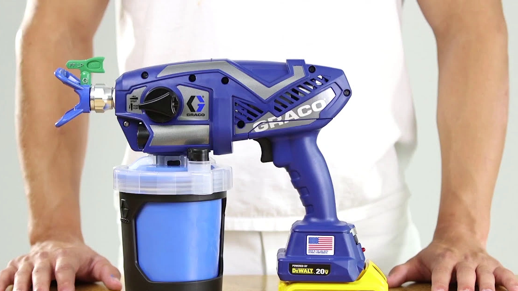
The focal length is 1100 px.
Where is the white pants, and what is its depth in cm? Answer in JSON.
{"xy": [372, 235], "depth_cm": 148.4}
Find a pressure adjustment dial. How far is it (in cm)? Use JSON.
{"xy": [160, 105], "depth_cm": 111.8}
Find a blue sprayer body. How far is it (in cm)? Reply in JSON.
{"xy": [248, 116], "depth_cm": 114.1}
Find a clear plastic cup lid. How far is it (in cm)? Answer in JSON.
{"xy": [171, 176], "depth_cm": 112.2}
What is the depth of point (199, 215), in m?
1.139
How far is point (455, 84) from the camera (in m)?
1.464
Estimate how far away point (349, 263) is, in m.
1.156
